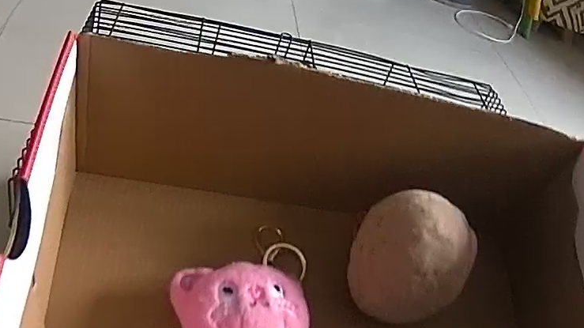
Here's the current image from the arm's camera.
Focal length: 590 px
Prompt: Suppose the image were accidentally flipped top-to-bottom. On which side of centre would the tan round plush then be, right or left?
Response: Right.

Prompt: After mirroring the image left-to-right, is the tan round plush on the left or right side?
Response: Left.

